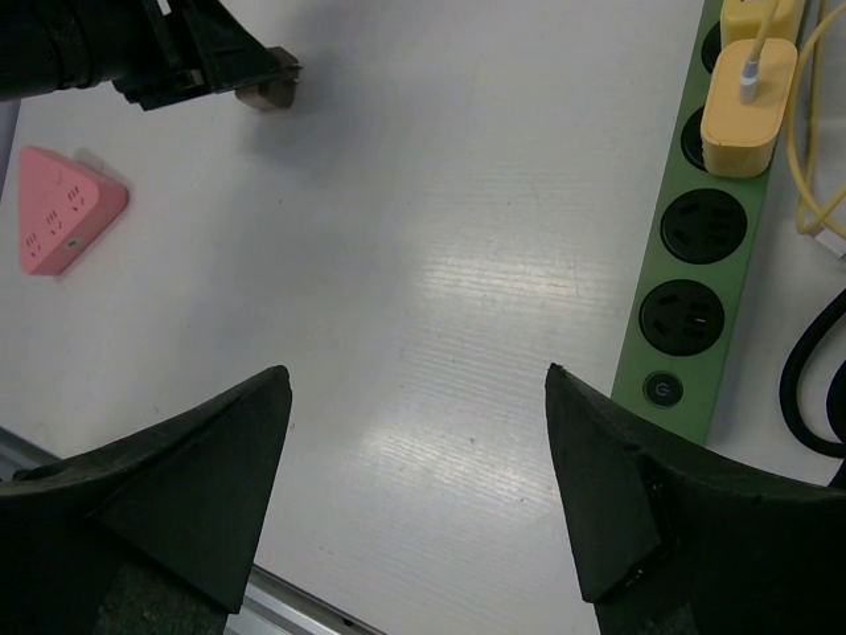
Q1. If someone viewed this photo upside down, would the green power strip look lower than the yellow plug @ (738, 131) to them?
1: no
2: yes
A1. 1

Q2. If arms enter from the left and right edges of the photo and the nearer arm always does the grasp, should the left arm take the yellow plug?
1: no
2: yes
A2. 1

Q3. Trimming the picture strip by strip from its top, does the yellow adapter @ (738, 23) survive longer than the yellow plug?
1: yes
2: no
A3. 2

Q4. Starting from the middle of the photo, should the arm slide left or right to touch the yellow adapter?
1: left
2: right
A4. 2

